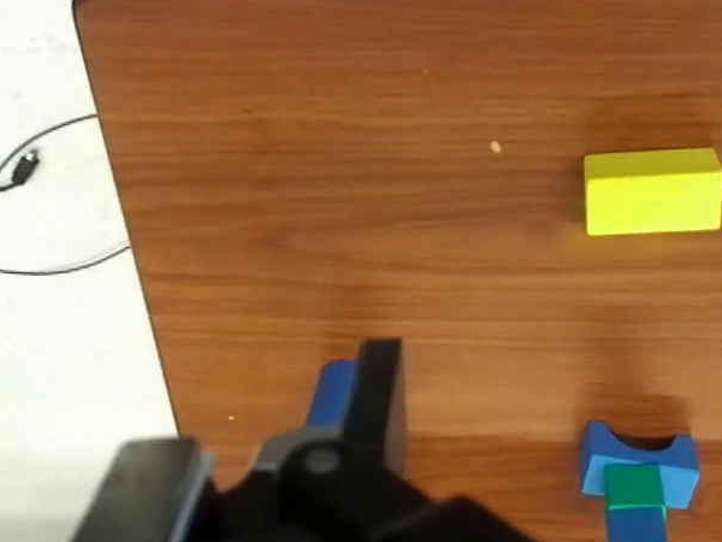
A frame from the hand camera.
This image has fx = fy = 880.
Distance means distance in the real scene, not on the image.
The segment joining pixel (10, 78) and pixel (656, 63) has a length of 1.14 meters.
In the comparison between pixel (10, 78) and pixel (449, 504), the closer to the camera is pixel (449, 504).
The difference in camera distance, pixel (9, 196) minus pixel (543, 511), is 0.90 meters.
Relative to the camera, pixel (87, 169) sits at a depth of 1.38 meters.
The depth of pixel (656, 63) is 0.38 meters.
